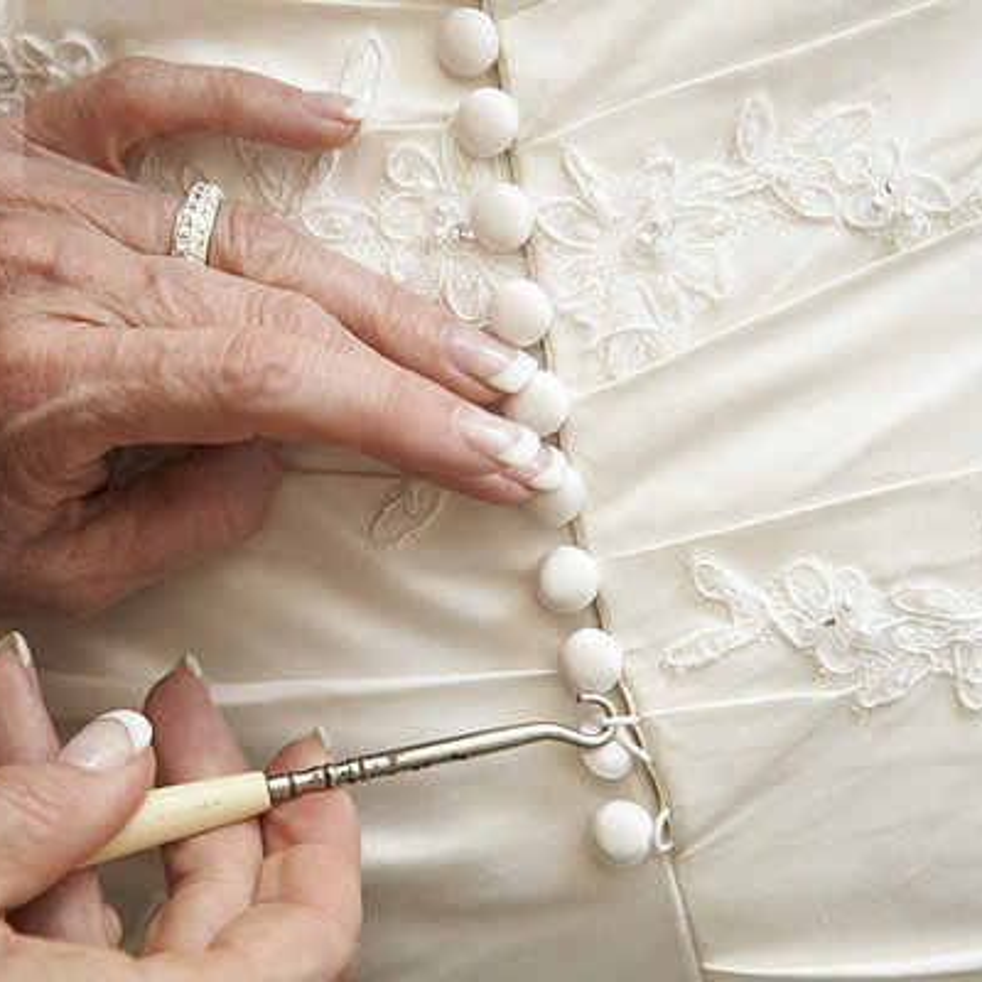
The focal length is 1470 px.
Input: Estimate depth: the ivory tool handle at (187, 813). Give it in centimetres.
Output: 27.3 cm
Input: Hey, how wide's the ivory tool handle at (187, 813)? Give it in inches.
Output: 0.4 in
